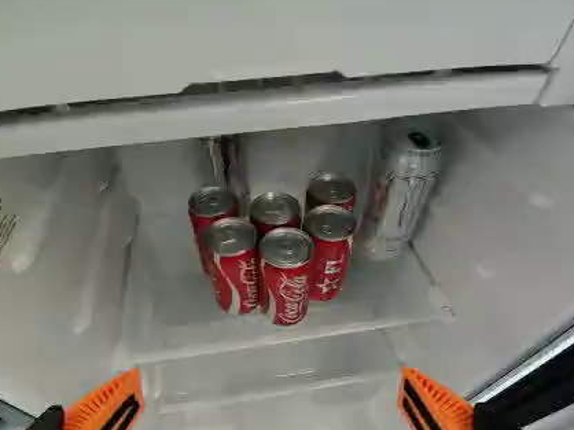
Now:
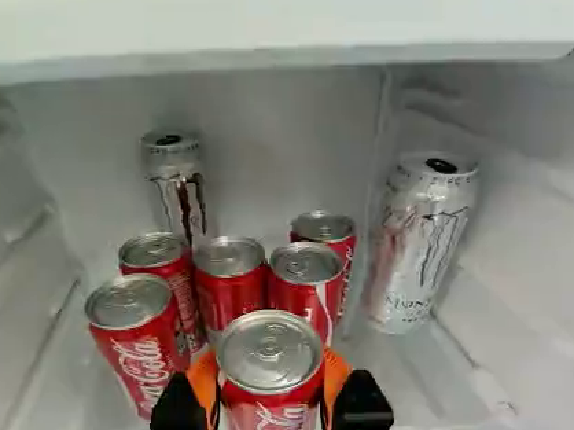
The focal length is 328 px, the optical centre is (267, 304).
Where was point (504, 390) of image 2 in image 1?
[448, 299]
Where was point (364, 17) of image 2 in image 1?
[355, 111]
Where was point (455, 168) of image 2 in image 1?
[428, 141]
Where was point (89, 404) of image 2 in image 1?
[155, 309]
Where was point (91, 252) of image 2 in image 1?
[146, 192]
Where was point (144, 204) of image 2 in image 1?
[189, 153]
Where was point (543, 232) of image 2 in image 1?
[479, 194]
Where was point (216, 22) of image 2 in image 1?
[287, 118]
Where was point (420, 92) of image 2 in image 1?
hidden
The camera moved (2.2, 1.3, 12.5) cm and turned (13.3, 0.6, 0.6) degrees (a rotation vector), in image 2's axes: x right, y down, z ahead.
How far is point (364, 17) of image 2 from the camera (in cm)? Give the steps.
Same point in image 1: (355, 111)
Lens distortion: small
With the camera's turn undone = (355, 111) rotated by (-13.3, -0.6, -0.6) degrees = (341, 202)
Parallax in y = 202 − 17 = 185 px
Pixels from centre = 202 − 304 = -102 px
Depth = (focal length × move down − pixels from centre × move ahead) ÷ parallax = (328 × 1.3 − (-102) × 12.5) ÷ 185 = (426.4 − (-1275)) ÷ 185 = 1701.4 ÷ 185 = 9.2 cm
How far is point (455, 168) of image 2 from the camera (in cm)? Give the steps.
Same point in image 1: (428, 141)
Lens distortion: small
With the camera's turn undone = (428, 141) rotated by (-13.3, -0.6, -0.6) degrees = (410, 227)
Parallax in y = 227 − 168 = 59 px
Pixels from centre = 227 − 304 = -77 px
Depth = (focal length × move down − pixels from centre × move ahead) ÷ parallax = (328 × 1.3 − (-77) × 12.5) ÷ 59 = (426.4 − (-962.5)) ÷ 59 = 1388.9 ÷ 59 = 23.5 cm
